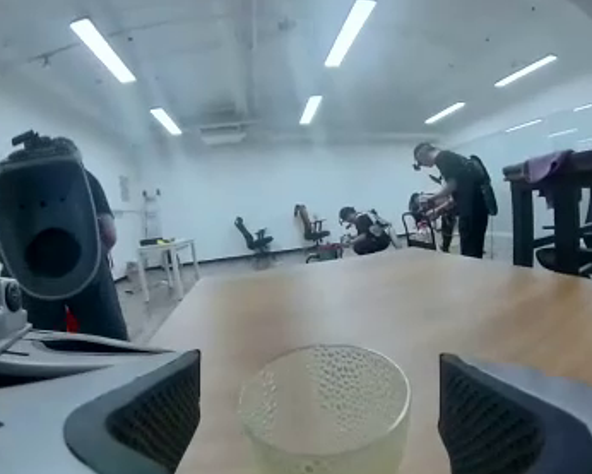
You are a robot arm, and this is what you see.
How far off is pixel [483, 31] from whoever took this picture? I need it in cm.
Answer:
269.8 cm, roughly.
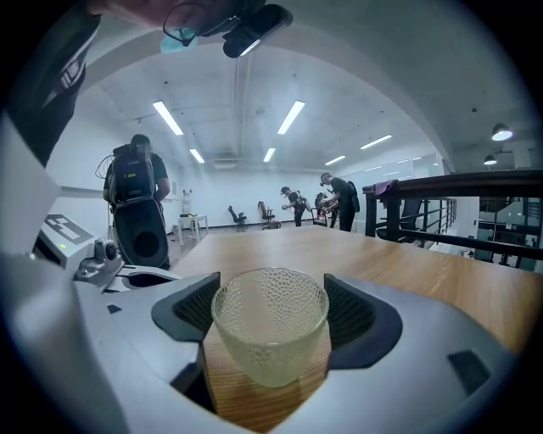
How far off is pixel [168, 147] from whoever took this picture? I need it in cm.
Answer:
361.6 cm, roughly.
